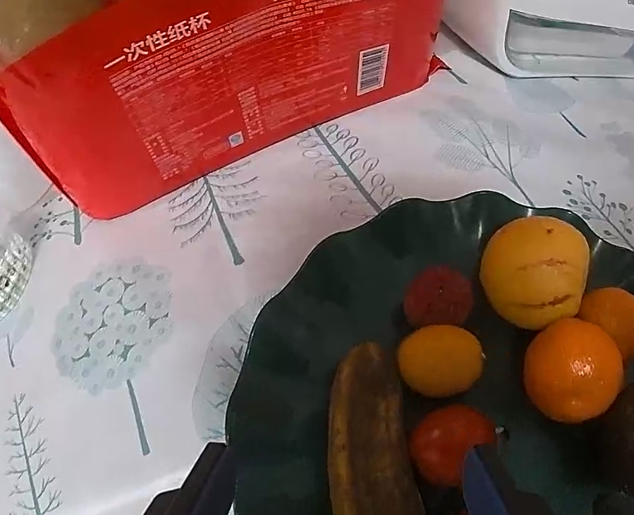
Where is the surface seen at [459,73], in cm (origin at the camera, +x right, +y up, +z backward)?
(11.4, 15.9, -32.6)

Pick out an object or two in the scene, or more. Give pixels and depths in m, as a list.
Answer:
- dark green plate (276, 315): 0.191 m
- big yellow fruit (533, 273): 0.164 m
- small orange fruit (439, 360): 0.165 m

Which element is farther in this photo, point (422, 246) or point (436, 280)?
point (422, 246)

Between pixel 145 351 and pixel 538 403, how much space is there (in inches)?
7.68

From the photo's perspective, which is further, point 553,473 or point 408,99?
point 408,99

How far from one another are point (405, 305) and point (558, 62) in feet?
0.953

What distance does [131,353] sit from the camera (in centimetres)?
21.7

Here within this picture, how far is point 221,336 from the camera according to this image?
8.53 inches

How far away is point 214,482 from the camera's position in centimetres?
9.5

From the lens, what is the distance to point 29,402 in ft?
0.681

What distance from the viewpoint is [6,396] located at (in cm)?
21.1

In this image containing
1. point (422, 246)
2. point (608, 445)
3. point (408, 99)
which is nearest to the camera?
point (608, 445)

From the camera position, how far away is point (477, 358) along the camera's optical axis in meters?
0.167

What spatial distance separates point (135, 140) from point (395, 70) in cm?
17.7

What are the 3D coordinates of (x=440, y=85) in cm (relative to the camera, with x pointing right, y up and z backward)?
(9.4, 14.1, -31.8)

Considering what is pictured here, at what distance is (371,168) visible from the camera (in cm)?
27.0

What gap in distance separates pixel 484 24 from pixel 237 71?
198mm

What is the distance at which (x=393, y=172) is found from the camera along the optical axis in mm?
267
